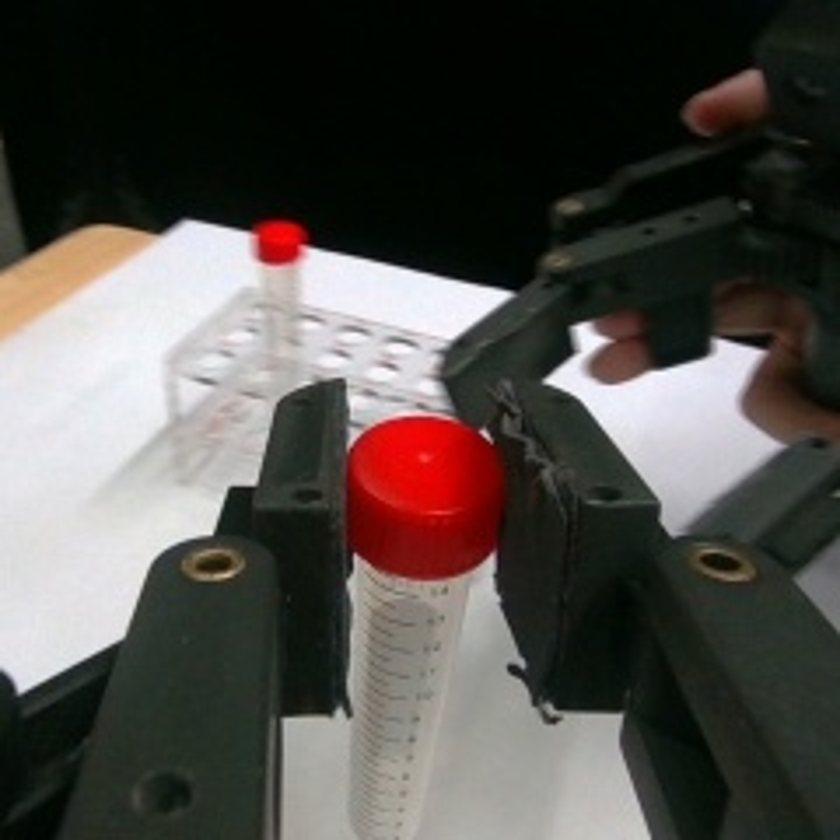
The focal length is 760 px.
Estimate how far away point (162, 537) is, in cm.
35.2
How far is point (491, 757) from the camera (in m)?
0.273
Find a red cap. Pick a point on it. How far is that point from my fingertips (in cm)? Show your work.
Where the fingertips would meet: at (414, 471), depth ≈ 11.4 cm
Red cap: at (425, 498), depth ≈ 8.4 cm
Ahead = object depth − fingertip depth = 8.4 − 11.4 = -3.0 cm
Right of the fingertips ≈ -0.1 cm
Down from the fingertips ≈ 0.1 cm
Distance = √(ahead² + right² + down²) = √((-3.0)² + (-0.1)² + 0.1²) = 3.0 cm
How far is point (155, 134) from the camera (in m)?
1.382
